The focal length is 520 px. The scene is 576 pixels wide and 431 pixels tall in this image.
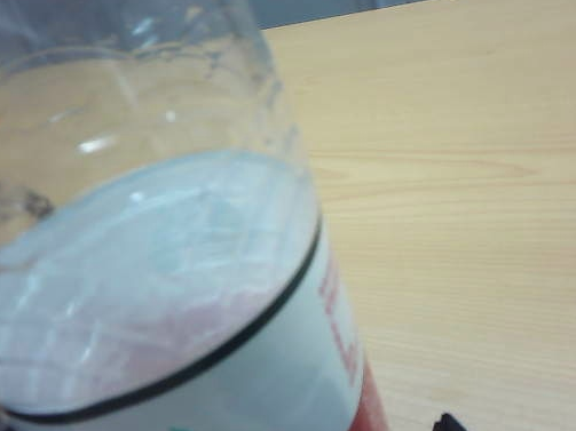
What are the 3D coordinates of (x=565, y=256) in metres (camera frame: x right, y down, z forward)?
(0.124, 0.018, 0.233)

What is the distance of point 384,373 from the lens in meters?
0.208

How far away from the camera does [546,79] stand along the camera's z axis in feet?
1.228

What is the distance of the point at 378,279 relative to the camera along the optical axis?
25.3 centimetres

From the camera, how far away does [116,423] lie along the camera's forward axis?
0.067m

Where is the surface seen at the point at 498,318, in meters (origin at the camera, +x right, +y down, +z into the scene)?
(0.087, 0.043, 0.215)

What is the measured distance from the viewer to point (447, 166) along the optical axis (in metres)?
0.319

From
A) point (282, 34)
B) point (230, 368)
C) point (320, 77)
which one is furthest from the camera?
point (282, 34)

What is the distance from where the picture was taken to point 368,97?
435 millimetres

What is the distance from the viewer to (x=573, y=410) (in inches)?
6.88

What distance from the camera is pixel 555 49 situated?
40.9 cm

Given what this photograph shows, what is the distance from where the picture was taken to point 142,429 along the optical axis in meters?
0.068

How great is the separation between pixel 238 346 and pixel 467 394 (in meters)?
0.149

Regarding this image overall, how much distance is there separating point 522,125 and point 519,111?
1.9cm

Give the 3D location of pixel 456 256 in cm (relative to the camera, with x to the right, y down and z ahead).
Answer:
(8.2, 2.0, 25.2)

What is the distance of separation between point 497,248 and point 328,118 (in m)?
0.209

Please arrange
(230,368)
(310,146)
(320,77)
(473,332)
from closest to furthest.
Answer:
(230,368) → (473,332) → (310,146) → (320,77)

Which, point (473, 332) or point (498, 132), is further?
point (498, 132)

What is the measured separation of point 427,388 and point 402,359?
0.017 metres

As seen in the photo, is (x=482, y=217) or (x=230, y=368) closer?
(x=230, y=368)

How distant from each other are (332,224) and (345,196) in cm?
2.9

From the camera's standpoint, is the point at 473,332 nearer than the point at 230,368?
No

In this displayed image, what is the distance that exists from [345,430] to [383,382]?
0.381ft
